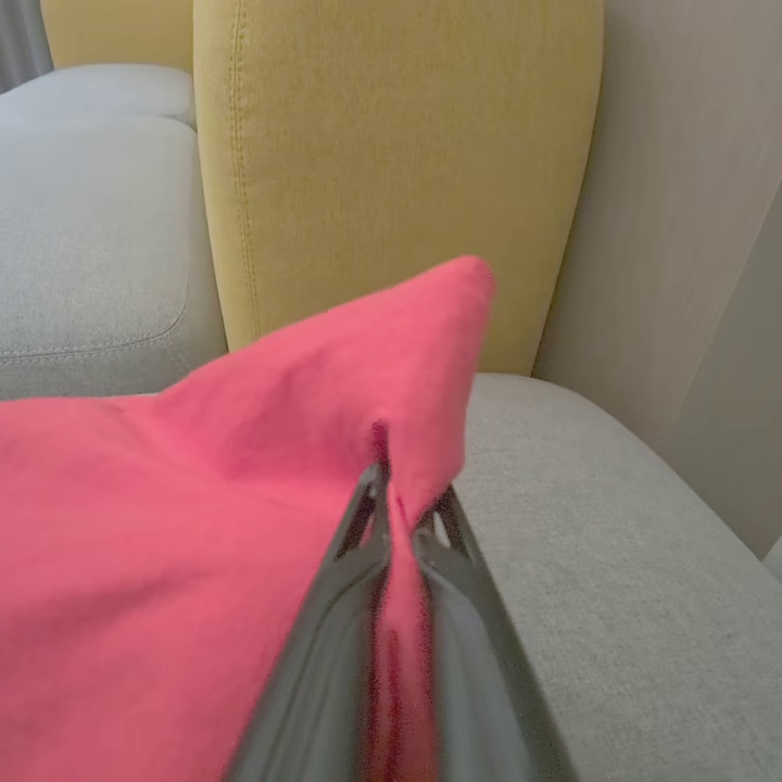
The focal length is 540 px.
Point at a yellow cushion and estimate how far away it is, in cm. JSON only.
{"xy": [394, 115], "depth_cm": 37.3}
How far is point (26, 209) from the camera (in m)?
0.65
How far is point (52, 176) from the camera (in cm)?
76.4
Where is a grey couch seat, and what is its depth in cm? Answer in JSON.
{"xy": [704, 688], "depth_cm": 21.5}
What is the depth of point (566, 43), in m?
0.38
